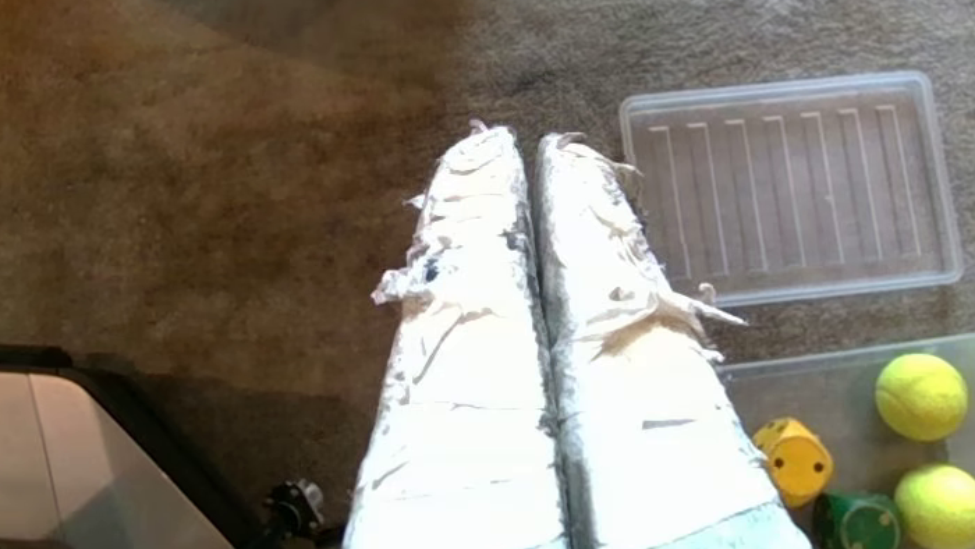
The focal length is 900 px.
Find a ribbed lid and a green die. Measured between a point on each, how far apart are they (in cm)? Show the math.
Ribbed lid: pixel (791, 184), depth ≈ 74.5 cm
Green die: pixel (857, 528), depth ≈ 65.9 cm
Gap in the image plane ≈ 25.8 cm
Depth gap = 74.5 − 65.9 = 8.6 cm
Total distance = √(gap in the image plane² + depth gap²) = √(25.8² + 8.6²) = 27.2 cm
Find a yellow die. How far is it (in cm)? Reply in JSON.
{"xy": [794, 459], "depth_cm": 66.5}
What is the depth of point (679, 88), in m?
0.760
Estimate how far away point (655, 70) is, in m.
0.762
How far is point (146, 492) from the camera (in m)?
0.492
